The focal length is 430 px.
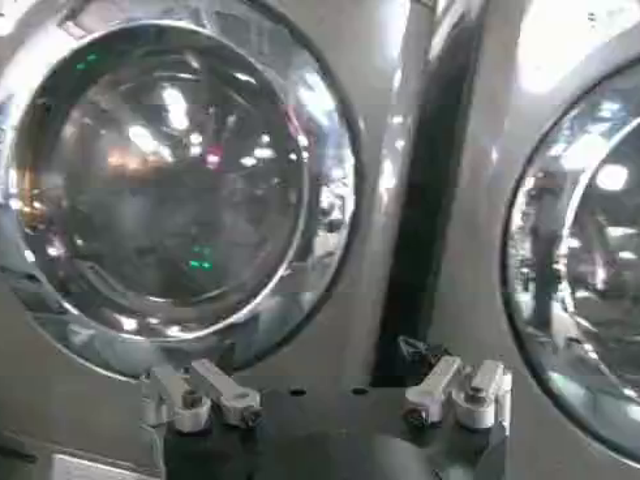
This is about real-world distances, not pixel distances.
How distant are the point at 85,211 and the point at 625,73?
0.790 metres

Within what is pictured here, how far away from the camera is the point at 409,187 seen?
658 millimetres

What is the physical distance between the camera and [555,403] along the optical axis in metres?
0.613

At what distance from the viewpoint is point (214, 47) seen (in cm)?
60.3

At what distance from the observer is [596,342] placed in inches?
24.19

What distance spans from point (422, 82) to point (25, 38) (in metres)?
0.590

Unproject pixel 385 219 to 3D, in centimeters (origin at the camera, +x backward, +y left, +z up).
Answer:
(-63.5, -9.4, 2.9)

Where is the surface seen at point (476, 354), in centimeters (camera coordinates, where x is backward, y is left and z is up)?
(-61.7, -22.1, -16.1)

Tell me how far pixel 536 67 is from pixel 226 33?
1.378ft

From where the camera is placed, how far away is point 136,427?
636mm

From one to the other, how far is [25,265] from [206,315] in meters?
0.290

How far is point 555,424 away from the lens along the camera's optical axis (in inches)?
24.21

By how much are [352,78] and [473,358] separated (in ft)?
1.397

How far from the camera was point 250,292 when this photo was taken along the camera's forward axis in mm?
633

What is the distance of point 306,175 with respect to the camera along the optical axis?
0.614 meters

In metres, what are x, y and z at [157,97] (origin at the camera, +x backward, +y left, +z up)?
(-0.633, 0.242, 0.212)

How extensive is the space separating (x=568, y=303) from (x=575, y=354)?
71mm

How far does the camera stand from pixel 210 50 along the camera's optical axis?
1.986 ft
